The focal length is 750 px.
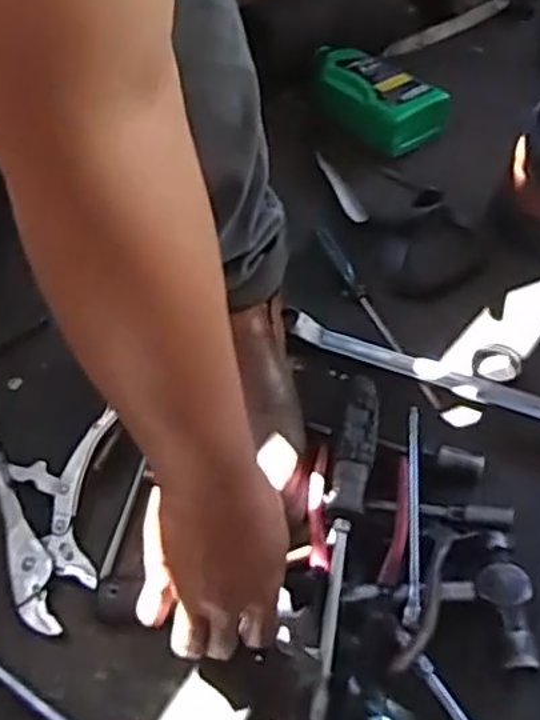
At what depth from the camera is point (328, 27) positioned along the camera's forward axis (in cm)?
99.7

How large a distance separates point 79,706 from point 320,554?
199 millimetres

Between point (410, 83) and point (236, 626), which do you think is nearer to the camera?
point (236, 626)

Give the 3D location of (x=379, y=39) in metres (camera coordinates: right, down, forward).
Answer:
(0.154, -0.452, 1.031)

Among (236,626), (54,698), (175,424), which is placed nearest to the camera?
(175,424)

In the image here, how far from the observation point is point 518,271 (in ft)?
2.55

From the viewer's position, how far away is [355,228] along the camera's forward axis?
0.80 metres

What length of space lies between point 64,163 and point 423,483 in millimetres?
440

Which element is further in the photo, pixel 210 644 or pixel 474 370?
pixel 474 370

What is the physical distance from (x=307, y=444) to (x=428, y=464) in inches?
3.96

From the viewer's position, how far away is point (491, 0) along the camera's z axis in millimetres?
1133

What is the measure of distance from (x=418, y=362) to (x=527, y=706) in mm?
283

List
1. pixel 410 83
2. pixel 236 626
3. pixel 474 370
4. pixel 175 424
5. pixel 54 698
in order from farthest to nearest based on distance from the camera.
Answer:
pixel 410 83 > pixel 474 370 > pixel 54 698 > pixel 236 626 > pixel 175 424

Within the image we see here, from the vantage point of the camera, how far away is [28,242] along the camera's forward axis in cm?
29.6

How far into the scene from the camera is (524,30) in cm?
110.2

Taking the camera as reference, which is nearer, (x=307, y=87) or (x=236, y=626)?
(x=236, y=626)

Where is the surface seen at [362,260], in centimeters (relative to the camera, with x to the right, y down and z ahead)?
(9.5, -10.4, 77.3)

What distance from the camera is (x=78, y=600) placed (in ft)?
1.92

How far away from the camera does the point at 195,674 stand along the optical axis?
1.828 ft

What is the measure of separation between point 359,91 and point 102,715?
0.73 meters

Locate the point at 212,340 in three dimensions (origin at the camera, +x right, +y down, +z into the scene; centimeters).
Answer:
(-2.7, -1.0, 35.4)

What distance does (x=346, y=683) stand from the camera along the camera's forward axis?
0.52 m

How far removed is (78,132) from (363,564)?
17.08 inches
